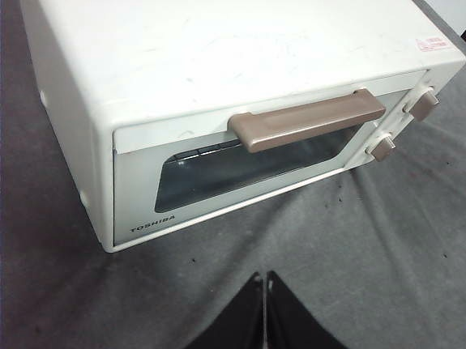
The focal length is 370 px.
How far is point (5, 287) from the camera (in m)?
0.320
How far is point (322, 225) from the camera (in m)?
0.470
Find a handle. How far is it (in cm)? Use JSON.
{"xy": [269, 129], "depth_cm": 24.7}
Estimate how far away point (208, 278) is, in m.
0.384
